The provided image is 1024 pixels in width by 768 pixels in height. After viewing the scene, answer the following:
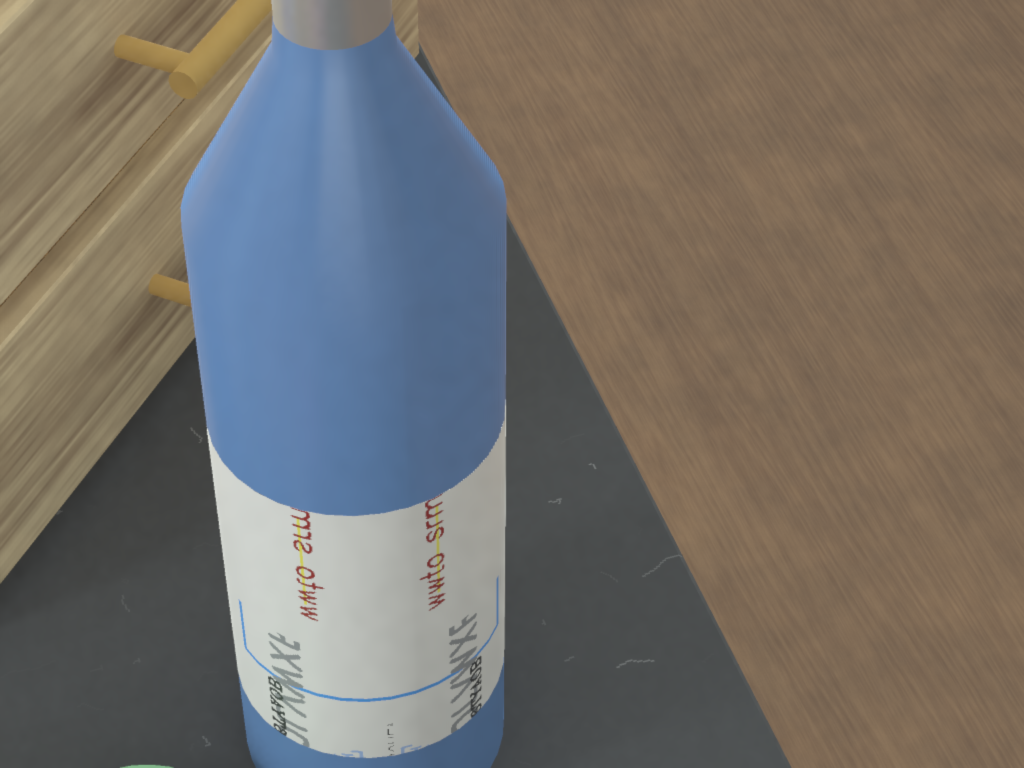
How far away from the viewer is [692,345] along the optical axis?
1.79 m

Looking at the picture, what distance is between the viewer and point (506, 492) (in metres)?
0.86

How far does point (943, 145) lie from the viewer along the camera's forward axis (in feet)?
6.45

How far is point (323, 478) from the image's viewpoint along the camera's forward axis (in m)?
0.64

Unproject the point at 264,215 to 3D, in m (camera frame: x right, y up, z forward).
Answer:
(-0.063, 0.043, 0.588)

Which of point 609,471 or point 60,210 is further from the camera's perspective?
point 609,471

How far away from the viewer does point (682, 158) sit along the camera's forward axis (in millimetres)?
1950

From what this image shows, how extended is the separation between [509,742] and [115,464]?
7.73 inches

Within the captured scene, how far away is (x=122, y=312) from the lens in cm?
83.5

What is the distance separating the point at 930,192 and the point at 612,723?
120.9 centimetres

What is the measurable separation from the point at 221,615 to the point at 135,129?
6.86 inches

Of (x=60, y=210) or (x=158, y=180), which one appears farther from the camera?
(x=158, y=180)

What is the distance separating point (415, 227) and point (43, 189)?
0.694 ft

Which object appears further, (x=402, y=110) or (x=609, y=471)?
(x=609, y=471)

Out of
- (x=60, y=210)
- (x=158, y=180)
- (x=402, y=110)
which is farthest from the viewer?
(x=158, y=180)

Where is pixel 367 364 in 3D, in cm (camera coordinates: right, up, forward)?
(-3.8, 0.5, 60.4)

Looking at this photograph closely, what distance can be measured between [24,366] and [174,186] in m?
0.10

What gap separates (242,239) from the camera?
1.946 feet

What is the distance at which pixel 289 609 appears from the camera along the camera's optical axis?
2.239 ft

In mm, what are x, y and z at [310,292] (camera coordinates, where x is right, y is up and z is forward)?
(-52, 23, 590)

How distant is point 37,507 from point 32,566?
0.090 ft

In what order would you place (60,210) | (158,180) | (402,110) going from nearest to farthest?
1. (402,110)
2. (60,210)
3. (158,180)

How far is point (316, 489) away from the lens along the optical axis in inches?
25.17
